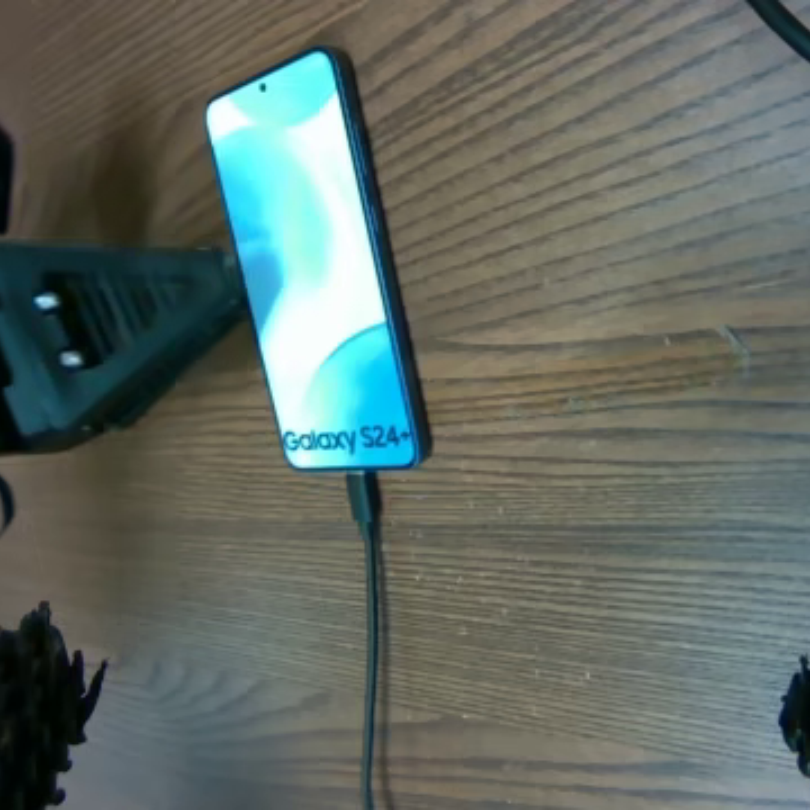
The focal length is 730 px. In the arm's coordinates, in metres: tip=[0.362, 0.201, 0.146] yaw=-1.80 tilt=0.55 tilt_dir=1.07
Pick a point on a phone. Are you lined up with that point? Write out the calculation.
Phone: at (286, 122)
Where the gripper would land: (720, 393)
Gap right in the picture ≈ -0.165 m
Gap up in the picture ≈ 0.083 m
Picture right, in the arm's axes = (cos(yaw), sin(yaw)) = (cos(-1.80), sin(-1.80)) = (-0.227, -0.974)
Picture up, in the arm's axes = (-sin(yaw), cos(yaw)) = (0.974, -0.227)
Move = gap right × picture right + gap up × picture up = -0.165 × (-0.227, -0.974) + 0.083 × (0.974, -0.227) = (0.118, 0.142) m
Goal = tip + move = (0.362, 0.201) + (0.118, 0.142) = (0.480, 0.343) m
Length of the move = √(0.118² + 0.142²) = 0.185 m
Lined up (within 0.02 m)? 0.185 ≥ 0.02, so no
